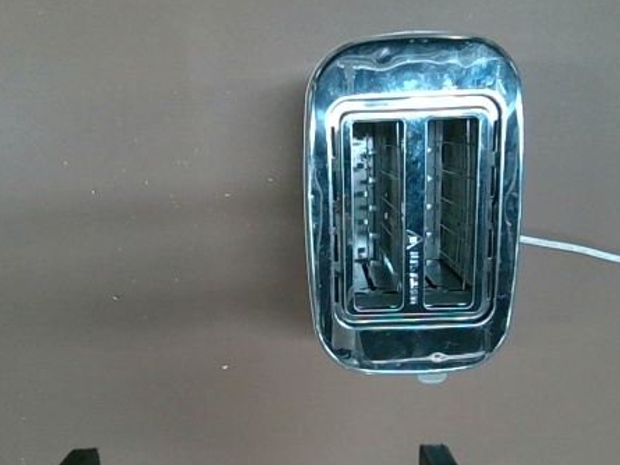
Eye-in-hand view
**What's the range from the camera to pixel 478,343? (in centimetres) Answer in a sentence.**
From the lens, pixel 478,343 is about 40.1 centimetres away.

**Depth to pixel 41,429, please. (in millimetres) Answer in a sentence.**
Pixel 41,429 appears at a camera distance of 612 millimetres.

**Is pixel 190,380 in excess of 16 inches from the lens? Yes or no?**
yes

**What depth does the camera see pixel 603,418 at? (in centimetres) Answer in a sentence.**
Pixel 603,418 has a depth from the camera of 59.9 centimetres.

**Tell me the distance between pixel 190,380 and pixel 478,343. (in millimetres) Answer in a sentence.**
Pixel 478,343 lies at a distance from pixel 190,380 of about 339 millimetres.

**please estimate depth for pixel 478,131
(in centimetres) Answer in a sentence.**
Along the camera's viewing axis, pixel 478,131 is 37.5 centimetres out.

